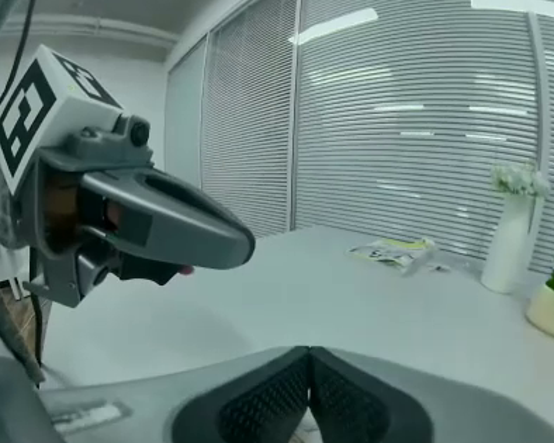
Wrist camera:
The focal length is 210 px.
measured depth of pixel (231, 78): 152.7 cm
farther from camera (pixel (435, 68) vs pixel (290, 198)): pixel (290, 198)
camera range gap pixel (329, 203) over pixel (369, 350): 81.9 cm
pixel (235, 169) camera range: 159.0 cm
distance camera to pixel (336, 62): 91.2 cm
